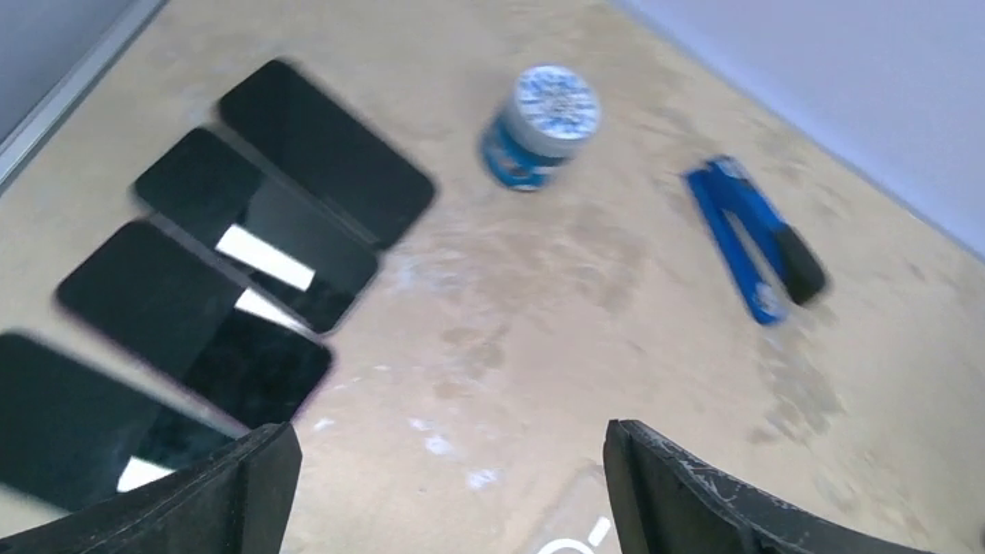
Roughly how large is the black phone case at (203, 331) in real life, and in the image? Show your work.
Physical size ≈ 14.2 cm
Edges: (91, 255), (304, 399)
Apparent size = sqrt((304 - 91)^2 + (399 - 255)^2) = 257 px
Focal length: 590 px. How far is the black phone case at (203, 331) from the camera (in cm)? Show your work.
Depth = focal length * physical size / apparent size = 590 * 14.2 / 257 = 32.6 cm
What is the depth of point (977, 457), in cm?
56.9
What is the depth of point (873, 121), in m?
0.59
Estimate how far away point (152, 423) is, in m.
0.32
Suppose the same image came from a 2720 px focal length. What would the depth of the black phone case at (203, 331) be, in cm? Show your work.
Depth = focal length * physical size / apparent size = 2720 * 14.2 / 257 = 150.3 cm
